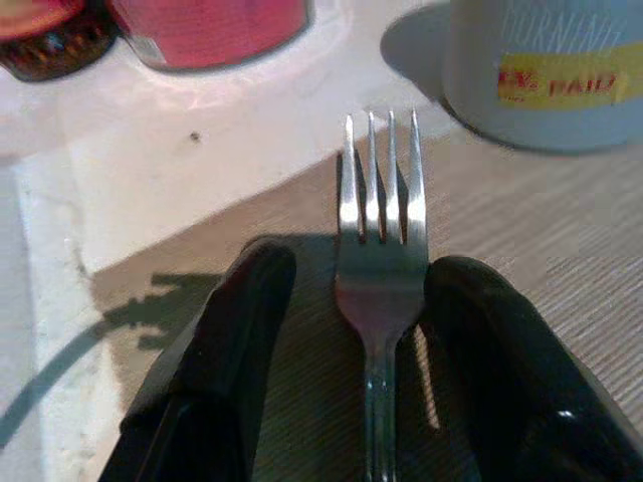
So how far away from us is the silver fork at (383,230) in this picture? Answer: around 4.8 inches
I'd like the distance from the camera to the spot at pixel (318,439). Answer: around 3.6 inches
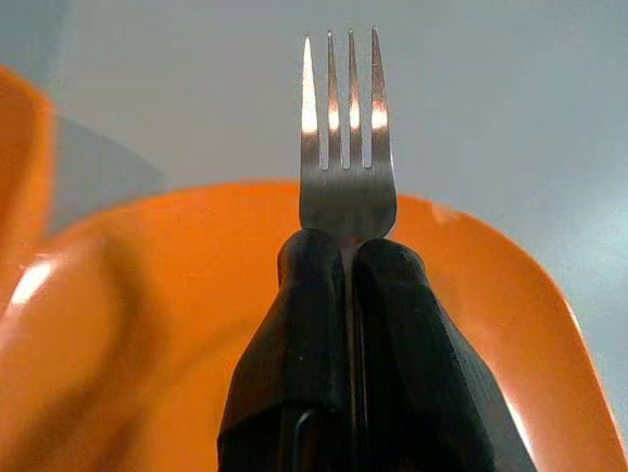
So how far away from us is the steel fork at (346,197) in this picture? Answer: around 4.5 inches
I'd like the distance from the camera to the spot at pixel (499,424). Answer: around 2.3 inches
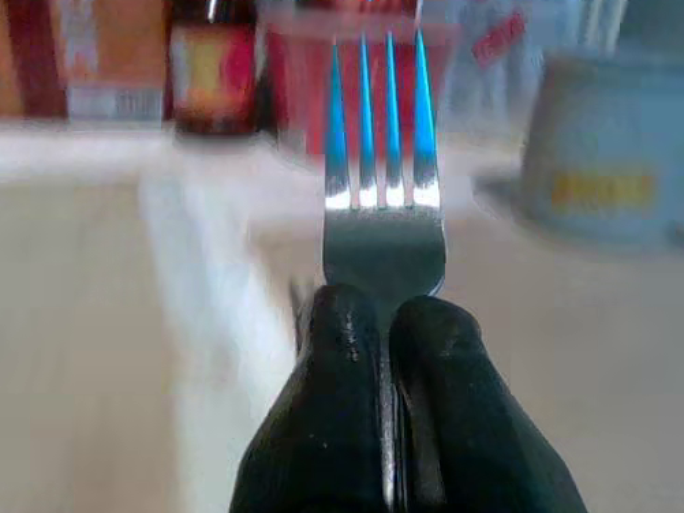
So how far away from us is the fork at (384,243) in this picture? Answer: around 4.7 inches
I'd like the distance from the camera to the spot at pixel (172,299). Answer: around 7.6 inches
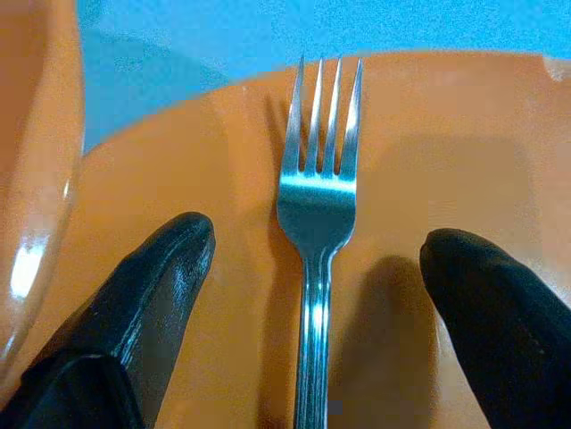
So how far away from us is the fork at (316,214) in this picture? Answer: around 4.2 inches
I'd like the distance from the camera to the spot at pixel (157,37). Answer: around 6.1 inches
